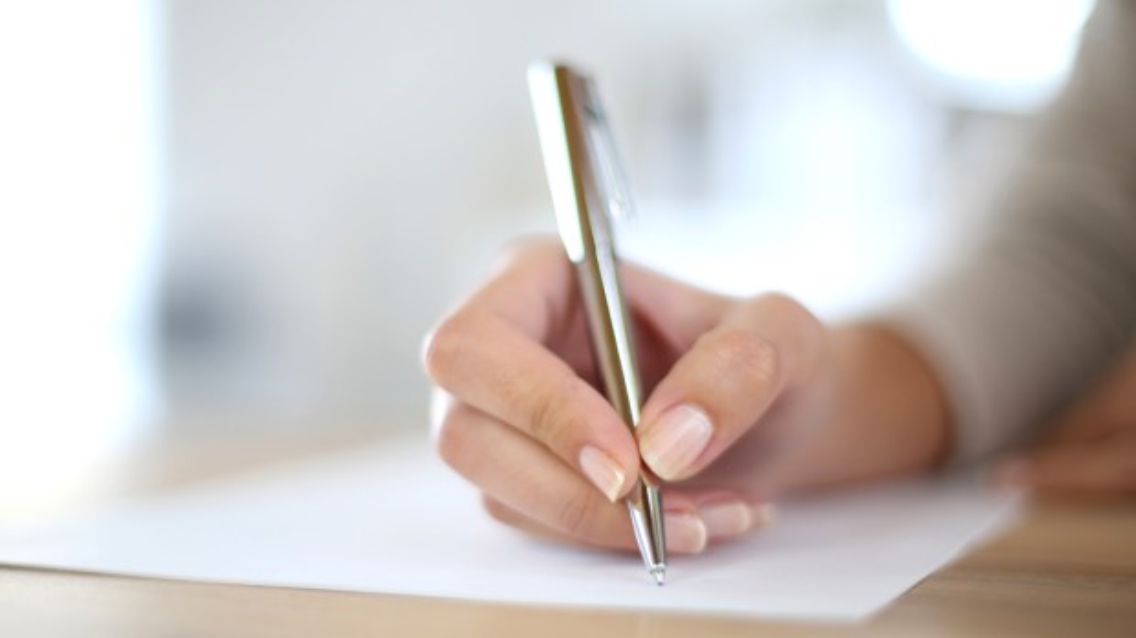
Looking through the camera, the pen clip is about 53.3 cm away.
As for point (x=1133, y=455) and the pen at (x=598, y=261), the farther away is point (x=1133, y=455).
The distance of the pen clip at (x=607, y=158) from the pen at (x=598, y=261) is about 3.8 cm.
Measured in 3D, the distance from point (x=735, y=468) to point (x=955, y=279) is 14.4 cm.
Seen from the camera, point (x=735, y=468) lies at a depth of 58.4 cm.
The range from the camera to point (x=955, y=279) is 68.8 cm.
